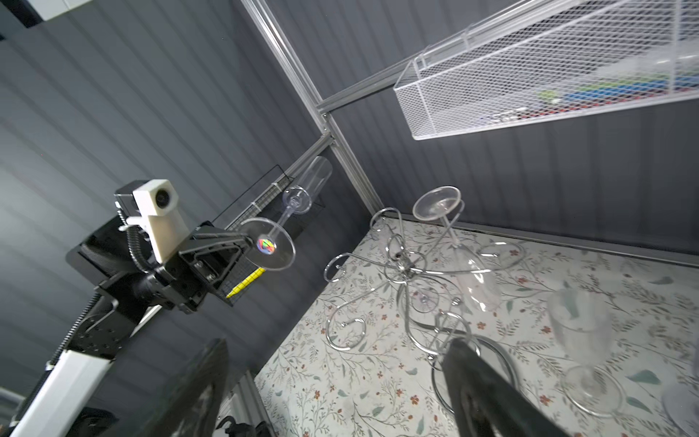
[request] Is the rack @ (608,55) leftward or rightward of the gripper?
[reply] right
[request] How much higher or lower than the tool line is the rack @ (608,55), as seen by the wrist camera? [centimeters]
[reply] up by 11.3
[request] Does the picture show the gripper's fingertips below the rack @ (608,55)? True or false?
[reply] true
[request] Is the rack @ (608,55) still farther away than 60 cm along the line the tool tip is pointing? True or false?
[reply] false
